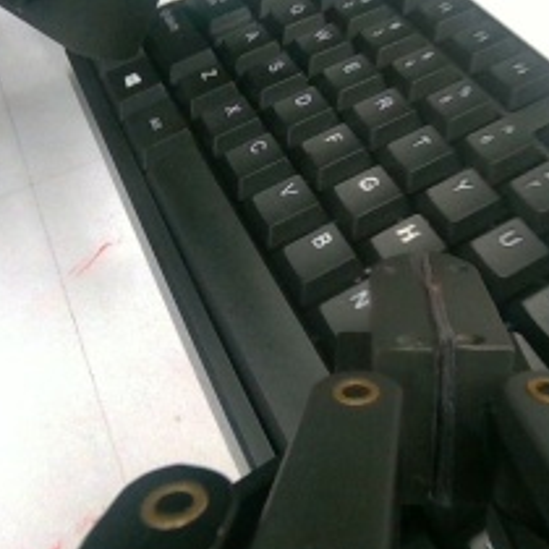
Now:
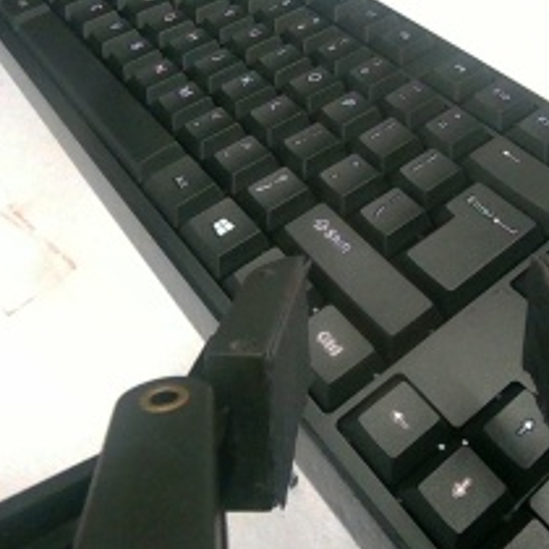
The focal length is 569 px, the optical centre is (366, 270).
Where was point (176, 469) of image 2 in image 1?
on the gripper
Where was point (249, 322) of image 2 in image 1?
on the gripper
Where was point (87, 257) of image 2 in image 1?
out of view
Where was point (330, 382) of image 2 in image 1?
out of view
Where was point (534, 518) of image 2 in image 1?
out of view
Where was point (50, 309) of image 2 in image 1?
out of view
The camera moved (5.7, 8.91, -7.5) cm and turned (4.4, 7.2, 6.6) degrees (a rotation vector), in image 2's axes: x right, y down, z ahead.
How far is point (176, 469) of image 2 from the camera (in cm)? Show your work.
Same point in image 1: it moves with the camera, so can't triangulate
Estimated depth ≈ 5.8 cm
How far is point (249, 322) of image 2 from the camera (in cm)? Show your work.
Same point in image 1: it moves with the camera, so can't triangulate
Estimated depth ≈ 8.1 cm
